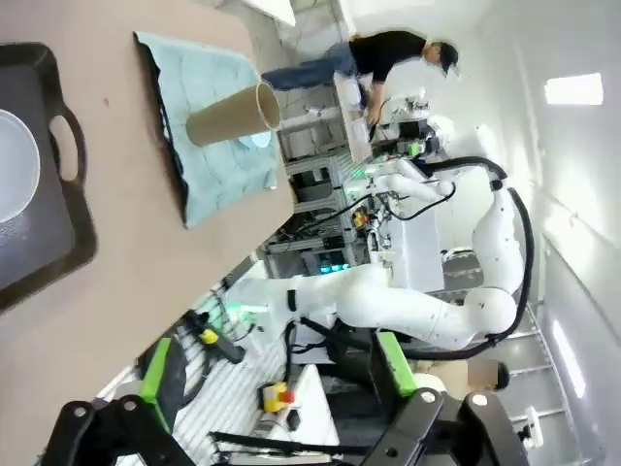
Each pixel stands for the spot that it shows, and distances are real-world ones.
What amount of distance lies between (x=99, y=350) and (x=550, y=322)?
5149 mm

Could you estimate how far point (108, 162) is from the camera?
43.6 centimetres

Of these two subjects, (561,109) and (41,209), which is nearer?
(41,209)

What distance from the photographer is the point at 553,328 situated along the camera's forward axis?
3.780 m

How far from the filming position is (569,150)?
2.731 m

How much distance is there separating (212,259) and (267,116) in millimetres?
283

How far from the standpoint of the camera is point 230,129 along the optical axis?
570mm

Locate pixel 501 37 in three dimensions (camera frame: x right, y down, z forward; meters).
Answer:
(2.474, -2.540, 3.398)

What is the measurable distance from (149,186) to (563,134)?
3770 mm

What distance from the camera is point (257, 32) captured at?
10.158 ft

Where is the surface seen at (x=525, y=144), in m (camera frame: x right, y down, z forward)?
(2.868, -1.243, 3.813)

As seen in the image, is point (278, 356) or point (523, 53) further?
point (523, 53)

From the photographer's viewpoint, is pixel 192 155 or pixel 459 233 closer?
pixel 192 155

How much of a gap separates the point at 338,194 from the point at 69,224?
6.914ft

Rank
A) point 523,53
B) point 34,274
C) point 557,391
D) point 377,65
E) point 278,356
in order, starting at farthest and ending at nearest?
point 557,391 > point 523,53 > point 377,65 > point 278,356 > point 34,274

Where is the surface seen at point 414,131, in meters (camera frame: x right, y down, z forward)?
(0.245, -0.240, 0.726)

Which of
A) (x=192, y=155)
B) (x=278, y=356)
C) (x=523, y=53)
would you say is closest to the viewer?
(x=192, y=155)

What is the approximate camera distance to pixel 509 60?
344.5 centimetres

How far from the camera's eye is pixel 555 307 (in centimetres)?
371.5

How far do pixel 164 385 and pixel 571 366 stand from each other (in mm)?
4724

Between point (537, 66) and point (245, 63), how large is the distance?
3.622 meters

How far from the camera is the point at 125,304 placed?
44.1cm

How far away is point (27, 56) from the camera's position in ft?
0.947
